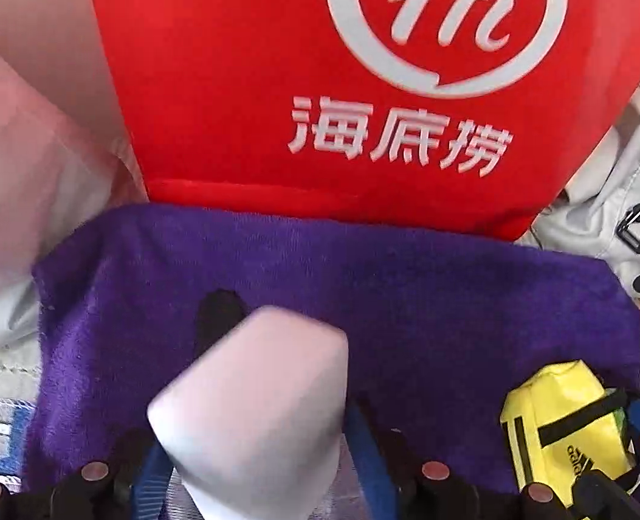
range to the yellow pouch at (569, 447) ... 0.15 metres
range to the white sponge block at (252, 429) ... 0.08 metres
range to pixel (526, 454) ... 0.15 metres
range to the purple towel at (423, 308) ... 0.20 metres
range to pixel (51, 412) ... 0.11 metres
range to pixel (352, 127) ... 0.14 metres
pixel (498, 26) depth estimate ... 0.10 metres
